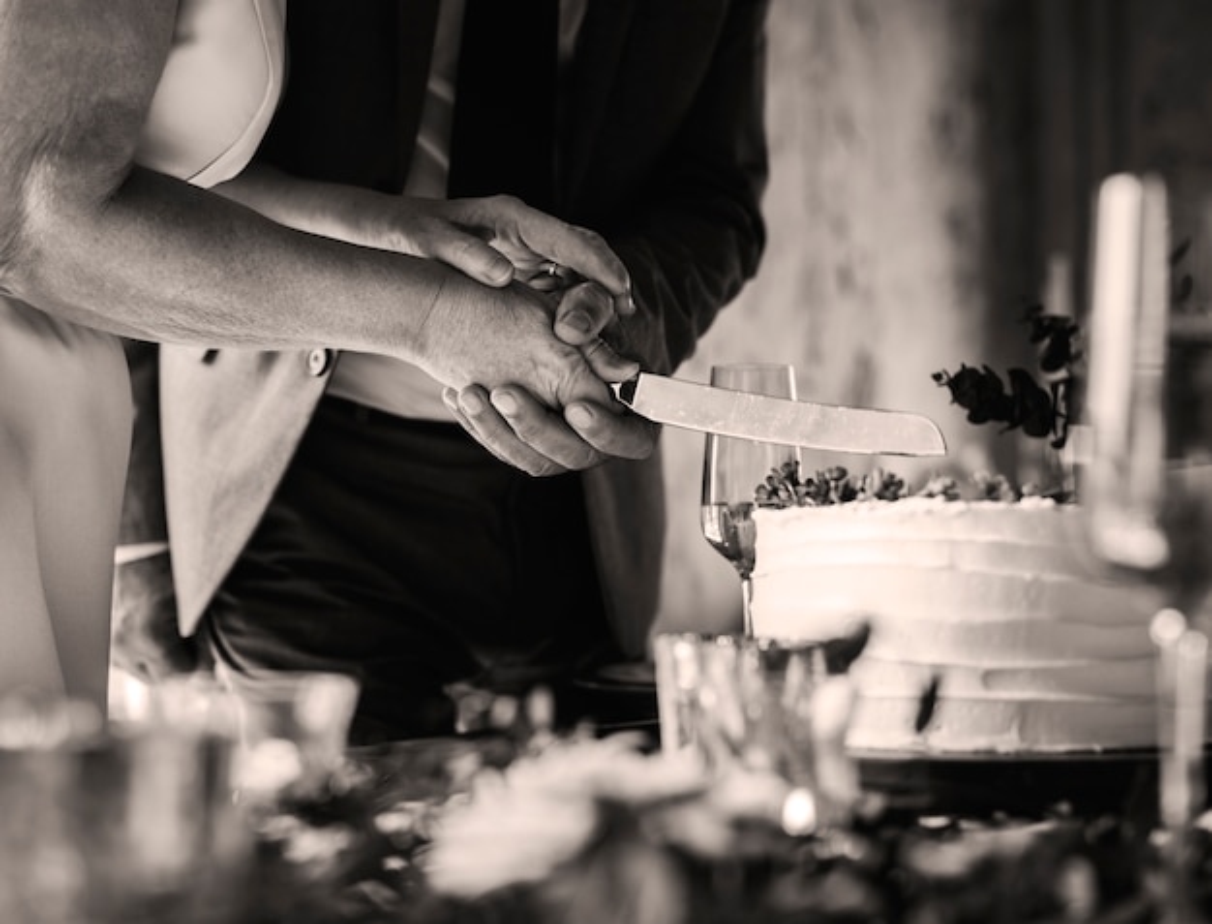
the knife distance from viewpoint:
1.7 metres
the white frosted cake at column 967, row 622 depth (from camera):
1.6 metres
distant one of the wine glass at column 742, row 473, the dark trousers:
The dark trousers
